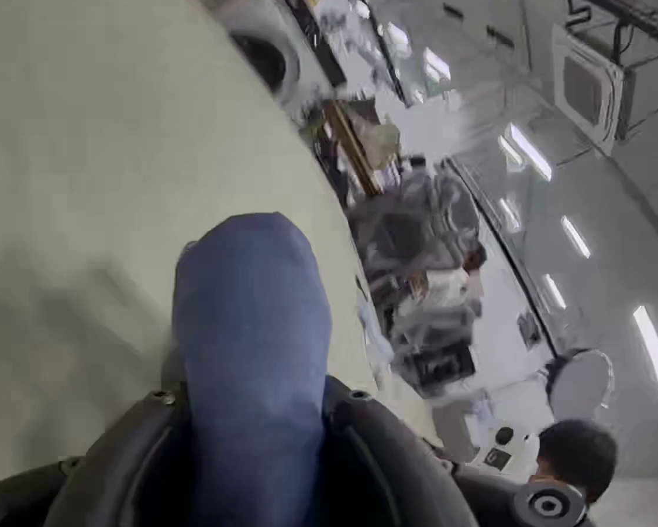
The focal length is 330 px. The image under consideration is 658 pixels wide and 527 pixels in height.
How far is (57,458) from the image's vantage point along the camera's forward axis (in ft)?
0.348

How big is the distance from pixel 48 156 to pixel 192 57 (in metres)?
0.484

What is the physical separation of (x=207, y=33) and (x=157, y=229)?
2.692 feet

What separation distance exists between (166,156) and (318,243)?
1.925 ft

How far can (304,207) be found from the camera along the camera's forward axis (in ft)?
2.910

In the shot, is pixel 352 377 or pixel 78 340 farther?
pixel 352 377

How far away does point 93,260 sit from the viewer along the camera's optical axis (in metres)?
0.176

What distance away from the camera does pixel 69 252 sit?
159mm

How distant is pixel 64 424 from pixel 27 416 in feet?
0.070

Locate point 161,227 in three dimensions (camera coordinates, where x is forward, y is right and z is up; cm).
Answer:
(26.0, -14.3, 3.0)

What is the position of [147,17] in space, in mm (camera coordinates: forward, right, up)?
(373, -270, 394)

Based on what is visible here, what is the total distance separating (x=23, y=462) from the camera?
0.088m

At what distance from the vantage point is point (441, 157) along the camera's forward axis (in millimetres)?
6678

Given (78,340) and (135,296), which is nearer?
(78,340)

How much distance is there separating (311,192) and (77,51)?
92.4 cm

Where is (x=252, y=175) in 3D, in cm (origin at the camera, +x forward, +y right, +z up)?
(56.0, -13.2, 15.5)

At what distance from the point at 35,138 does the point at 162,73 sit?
0.288m

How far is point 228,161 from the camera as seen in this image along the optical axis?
0.474 m

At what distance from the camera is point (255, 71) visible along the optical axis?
1.204 m

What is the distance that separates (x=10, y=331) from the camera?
0.352ft

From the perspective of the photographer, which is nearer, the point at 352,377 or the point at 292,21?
the point at 352,377

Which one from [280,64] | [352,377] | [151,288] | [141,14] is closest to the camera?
[151,288]

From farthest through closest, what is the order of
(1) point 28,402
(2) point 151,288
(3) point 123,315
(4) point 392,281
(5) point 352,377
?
(4) point 392,281 > (5) point 352,377 > (2) point 151,288 > (3) point 123,315 > (1) point 28,402
